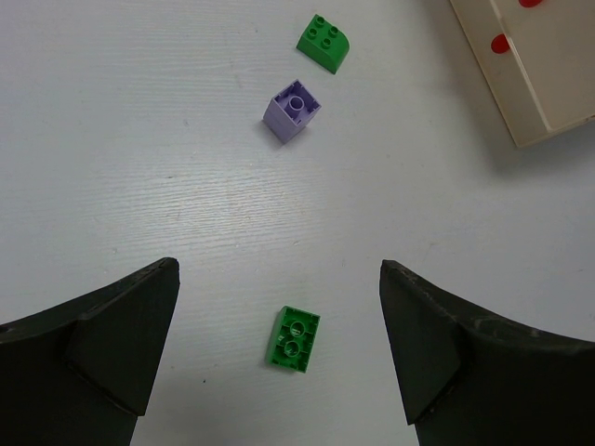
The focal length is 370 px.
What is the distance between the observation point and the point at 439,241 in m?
0.373

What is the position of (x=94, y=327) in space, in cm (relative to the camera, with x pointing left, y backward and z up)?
(4.7, -8.8, -2.4)

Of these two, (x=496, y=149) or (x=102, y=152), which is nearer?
(x=102, y=152)

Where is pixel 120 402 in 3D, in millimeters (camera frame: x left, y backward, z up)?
(48, -101, -49)

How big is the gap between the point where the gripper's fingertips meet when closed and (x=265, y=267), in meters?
0.173

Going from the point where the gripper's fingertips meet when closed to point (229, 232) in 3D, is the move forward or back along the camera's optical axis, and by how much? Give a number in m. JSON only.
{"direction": "forward", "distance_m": 0.167}

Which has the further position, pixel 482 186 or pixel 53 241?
pixel 482 186

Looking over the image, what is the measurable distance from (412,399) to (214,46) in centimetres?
33.5

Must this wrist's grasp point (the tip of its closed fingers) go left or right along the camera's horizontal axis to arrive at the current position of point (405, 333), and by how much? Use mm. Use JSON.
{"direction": "right", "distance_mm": 42}

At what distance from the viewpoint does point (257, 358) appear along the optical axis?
0.306 meters

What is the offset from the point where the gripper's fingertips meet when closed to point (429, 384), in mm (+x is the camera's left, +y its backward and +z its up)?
(-42, 54, -25)

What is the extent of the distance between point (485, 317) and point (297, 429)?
10.60 inches

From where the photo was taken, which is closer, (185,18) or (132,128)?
(132,128)

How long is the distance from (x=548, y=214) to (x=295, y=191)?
307mm

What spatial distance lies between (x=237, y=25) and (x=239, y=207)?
17.9cm

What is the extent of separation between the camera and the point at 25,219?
27.4 centimetres

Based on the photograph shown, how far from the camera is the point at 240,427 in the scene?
0.294 metres

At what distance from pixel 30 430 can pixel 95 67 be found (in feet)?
1.033

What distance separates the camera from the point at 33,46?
29.5 centimetres

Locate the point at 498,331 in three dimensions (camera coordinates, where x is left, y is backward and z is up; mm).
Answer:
(-44, -76, -22)

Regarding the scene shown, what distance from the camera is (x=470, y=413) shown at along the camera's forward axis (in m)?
0.075

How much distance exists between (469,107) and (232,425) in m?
0.405

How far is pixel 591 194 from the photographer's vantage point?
444mm

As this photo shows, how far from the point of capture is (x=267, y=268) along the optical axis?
32.0 cm

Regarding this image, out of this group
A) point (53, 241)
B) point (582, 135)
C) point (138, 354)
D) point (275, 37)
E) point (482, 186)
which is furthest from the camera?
point (582, 135)

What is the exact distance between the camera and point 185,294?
298 mm

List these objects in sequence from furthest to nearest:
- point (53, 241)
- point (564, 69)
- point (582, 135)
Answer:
point (582, 135) > point (564, 69) > point (53, 241)
